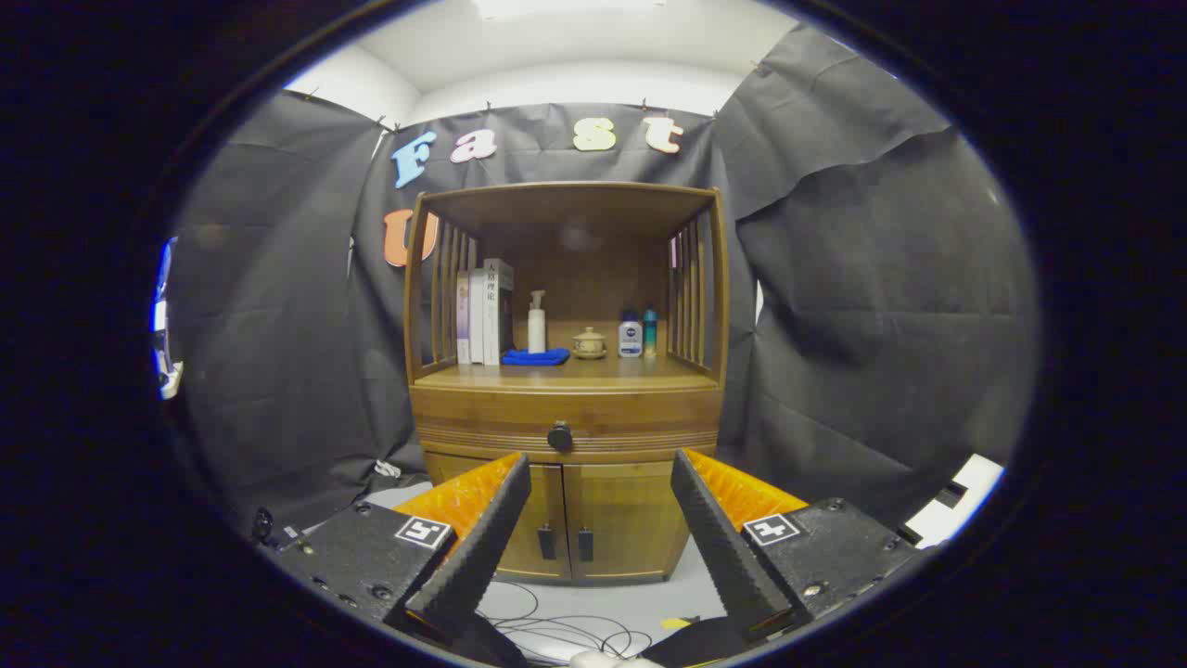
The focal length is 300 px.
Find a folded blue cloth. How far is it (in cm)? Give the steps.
Location: (536, 359)
Edges: (503, 356), (567, 356)
Span in the image = 567 − 503 = 64 px
True span ≈ 15.2 cm
Distance from the camera = focal length × true span ÷ span in the image = 300 × 15.2 ÷ 64 = 71.2 cm
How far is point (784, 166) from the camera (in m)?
0.684
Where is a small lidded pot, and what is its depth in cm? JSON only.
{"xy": [589, 343], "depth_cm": 74.1}
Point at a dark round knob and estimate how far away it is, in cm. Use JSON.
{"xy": [560, 436], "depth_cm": 44.3}
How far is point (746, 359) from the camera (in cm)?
112.3
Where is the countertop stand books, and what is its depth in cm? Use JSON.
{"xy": [484, 314], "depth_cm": 63.9}
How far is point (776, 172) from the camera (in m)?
0.739
